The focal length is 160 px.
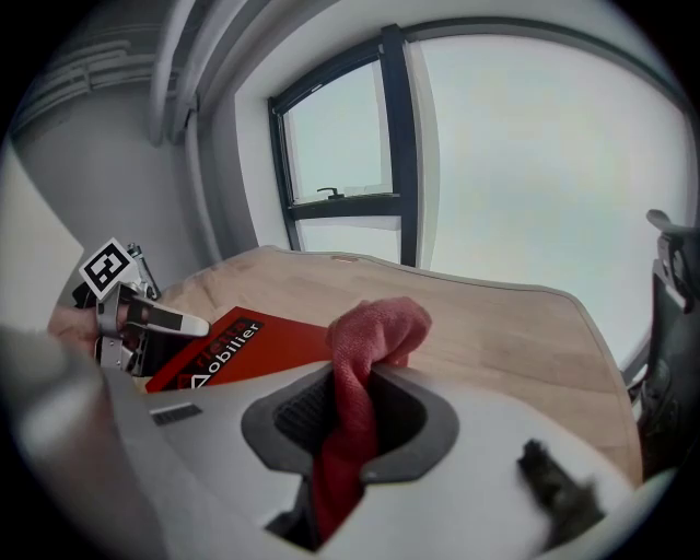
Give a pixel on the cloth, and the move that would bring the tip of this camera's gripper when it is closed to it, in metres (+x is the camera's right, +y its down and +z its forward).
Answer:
[375,326], offset (0.020, -0.025, -0.010)

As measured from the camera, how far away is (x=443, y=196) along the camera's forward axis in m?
0.627

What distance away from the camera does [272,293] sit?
388 mm

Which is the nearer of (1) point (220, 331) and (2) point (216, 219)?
(1) point (220, 331)

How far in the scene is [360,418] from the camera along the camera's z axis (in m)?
0.079

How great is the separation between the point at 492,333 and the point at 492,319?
0.034 metres

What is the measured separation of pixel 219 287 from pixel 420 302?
1.971 feet

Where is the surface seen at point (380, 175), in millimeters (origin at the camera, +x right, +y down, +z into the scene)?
(128, -526, 752)

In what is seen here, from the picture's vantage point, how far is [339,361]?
0.287ft

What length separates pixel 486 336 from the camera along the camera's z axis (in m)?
0.204

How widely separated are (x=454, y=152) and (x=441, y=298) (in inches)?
25.29

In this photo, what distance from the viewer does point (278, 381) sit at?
6.9 cm

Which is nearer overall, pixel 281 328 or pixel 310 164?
pixel 281 328

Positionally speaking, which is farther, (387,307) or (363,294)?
(363,294)

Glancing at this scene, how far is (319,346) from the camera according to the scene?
15.1 centimetres

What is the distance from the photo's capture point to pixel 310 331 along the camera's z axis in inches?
6.67

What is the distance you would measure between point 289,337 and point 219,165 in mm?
1643

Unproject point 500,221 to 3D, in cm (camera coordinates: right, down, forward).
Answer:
(59.5, -23.7, 52.4)
